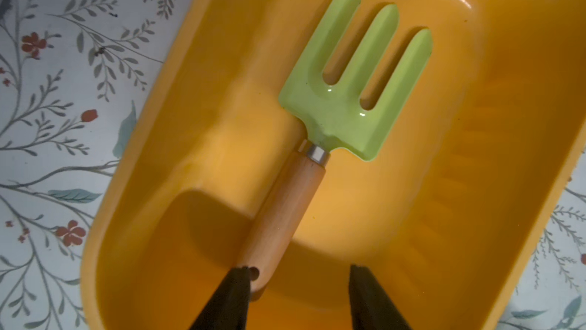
> From the hand camera, give the storage box @ (556, 110)'s vertical offset from the gripper centerline. [inches]
up by 1.8
> What move in the plane normal to the approach direction makes the tool tip face the hand rake @ (328, 117) head-on? [inches]
right by 0.8; up by 1.2
> What is the lateral distance, with direction, from the gripper tips to the storage box @ (556, 110)? [inches]
right by 4.9
> What distance along the pointing axis separates the jaws from the storage box @ (556, 110)? [inches]
1.9
> How far should the end effector advance along its axis to be level with the hand rake @ (328, 117)? [inches]
3.1
